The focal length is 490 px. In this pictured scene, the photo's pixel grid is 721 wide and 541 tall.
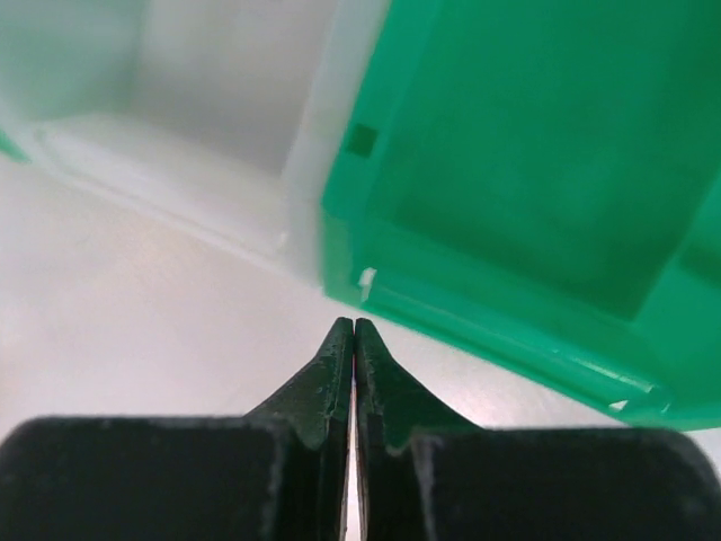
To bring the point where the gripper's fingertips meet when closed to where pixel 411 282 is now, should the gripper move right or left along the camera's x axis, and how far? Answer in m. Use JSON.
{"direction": "right", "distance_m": 0.020}

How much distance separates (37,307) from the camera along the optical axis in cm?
23.7

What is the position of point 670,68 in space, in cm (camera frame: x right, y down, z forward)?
(10.1, -6.6, 15.7)

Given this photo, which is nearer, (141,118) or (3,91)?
(3,91)

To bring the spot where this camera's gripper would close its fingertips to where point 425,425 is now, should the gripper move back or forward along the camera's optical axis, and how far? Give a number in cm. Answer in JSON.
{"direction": "back", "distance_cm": 7.7}

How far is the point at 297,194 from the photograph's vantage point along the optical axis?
0.19 metres

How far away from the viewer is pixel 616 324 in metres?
0.18

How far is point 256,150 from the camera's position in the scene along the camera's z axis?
0.638 feet

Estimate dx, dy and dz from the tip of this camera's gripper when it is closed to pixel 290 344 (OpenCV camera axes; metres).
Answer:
(-0.029, 0.015, 0.062)

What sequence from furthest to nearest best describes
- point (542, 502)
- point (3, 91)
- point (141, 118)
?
point (141, 118) → point (3, 91) → point (542, 502)

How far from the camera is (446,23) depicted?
0.17 m

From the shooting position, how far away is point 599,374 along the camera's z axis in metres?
0.16

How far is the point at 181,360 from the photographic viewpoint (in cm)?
22.6

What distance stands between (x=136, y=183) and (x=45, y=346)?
0.10 m

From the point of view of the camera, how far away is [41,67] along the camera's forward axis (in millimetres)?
161

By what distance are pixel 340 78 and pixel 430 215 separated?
0.06 meters

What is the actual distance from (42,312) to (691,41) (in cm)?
29.1

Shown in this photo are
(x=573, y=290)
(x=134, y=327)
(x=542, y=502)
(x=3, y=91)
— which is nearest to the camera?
(x=542, y=502)

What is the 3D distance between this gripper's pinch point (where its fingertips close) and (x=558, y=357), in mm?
72

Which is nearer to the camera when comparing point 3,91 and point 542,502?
point 542,502

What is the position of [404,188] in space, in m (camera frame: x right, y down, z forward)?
(0.017, -0.031, 0.187)

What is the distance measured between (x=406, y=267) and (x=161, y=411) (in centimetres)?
14.4

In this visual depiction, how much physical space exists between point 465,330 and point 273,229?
0.09 metres

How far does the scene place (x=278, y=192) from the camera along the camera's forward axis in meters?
0.20

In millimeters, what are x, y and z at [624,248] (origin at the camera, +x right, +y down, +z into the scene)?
(95, -8, 175)

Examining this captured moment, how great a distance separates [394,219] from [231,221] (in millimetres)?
69

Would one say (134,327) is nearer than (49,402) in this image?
Yes
